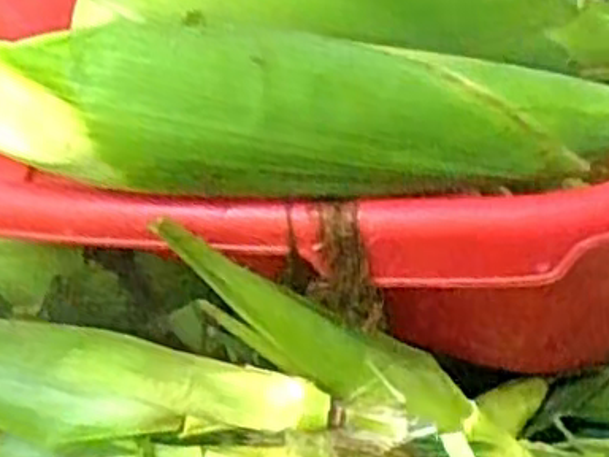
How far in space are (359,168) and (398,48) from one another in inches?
1.98

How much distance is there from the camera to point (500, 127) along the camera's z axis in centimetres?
35.7

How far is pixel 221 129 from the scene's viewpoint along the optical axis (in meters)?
0.36

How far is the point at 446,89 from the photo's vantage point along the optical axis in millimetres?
358

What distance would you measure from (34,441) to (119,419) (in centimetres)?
4.4

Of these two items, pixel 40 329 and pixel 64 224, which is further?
pixel 40 329

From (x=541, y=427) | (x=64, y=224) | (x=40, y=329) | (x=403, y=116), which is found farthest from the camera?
(x=541, y=427)

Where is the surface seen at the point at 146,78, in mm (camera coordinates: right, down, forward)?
(-58, -55, 352)

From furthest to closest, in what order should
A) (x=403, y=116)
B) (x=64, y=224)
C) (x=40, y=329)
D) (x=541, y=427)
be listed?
1. (x=541, y=427)
2. (x=40, y=329)
3. (x=64, y=224)
4. (x=403, y=116)

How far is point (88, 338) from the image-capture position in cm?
43.7

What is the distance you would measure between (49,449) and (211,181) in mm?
163

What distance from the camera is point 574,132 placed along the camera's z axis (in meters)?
0.36

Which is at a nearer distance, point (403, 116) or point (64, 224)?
point (403, 116)

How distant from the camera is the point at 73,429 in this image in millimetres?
442

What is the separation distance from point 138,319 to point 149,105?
23.2 centimetres

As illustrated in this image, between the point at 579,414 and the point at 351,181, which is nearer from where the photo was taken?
the point at 351,181

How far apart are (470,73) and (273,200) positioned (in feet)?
0.30

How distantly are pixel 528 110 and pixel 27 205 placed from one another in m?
0.21

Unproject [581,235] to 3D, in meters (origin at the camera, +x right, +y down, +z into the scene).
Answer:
(0.111, 0.003, 0.375)

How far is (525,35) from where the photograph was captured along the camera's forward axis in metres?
0.40

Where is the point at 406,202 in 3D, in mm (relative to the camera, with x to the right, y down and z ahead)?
(41, -10, 374)

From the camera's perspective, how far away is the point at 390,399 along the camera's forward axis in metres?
0.42

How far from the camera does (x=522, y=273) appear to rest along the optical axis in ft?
1.26
